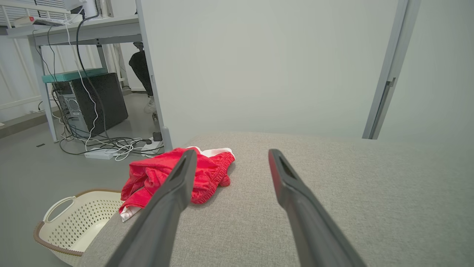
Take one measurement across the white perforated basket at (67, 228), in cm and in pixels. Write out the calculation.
Physical span ≈ 24.4 cm
Endpoints: (51, 250), (99, 188)
Span in pixels = √((99 − 51)² + (250 − 188)²) = 78 px
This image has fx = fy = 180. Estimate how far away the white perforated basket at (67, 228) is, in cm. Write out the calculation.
Distance = focal length × physical span ÷ span in pixels = 180 × 24.4 ÷ 78 = 56.3 cm
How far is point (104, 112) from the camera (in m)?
1.563
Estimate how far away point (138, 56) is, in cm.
150.8
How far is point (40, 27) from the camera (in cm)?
98.2
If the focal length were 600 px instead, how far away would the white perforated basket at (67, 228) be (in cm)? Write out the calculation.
Distance = focal length × physical span ÷ span in pixels = 600 × 24.4 ÷ 78 = 187.7 cm
